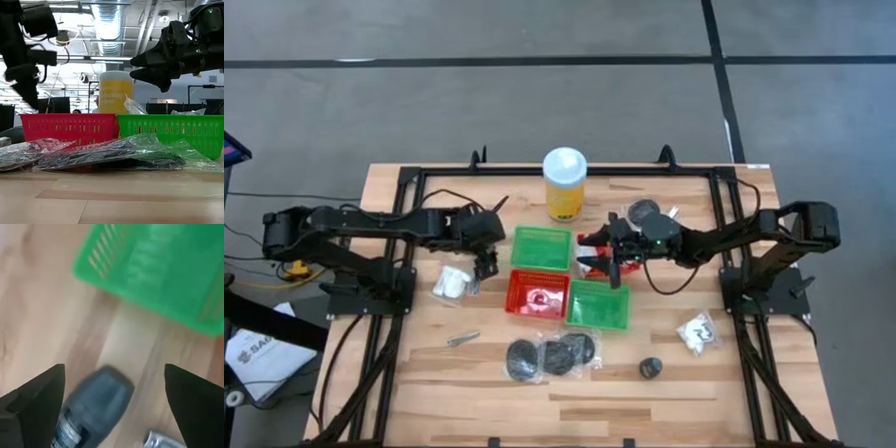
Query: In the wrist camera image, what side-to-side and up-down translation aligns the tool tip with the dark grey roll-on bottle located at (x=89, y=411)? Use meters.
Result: Translate 0.018 m to the left and 0.049 m down.
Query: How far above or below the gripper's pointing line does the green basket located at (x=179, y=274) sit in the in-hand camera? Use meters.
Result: Estimate: 0.047 m up.
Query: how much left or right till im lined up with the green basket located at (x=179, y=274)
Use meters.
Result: From here, 0.064 m to the right.
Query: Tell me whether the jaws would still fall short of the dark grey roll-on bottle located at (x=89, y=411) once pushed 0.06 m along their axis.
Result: no
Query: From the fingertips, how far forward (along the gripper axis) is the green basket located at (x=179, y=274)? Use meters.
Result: Roughly 0.099 m.
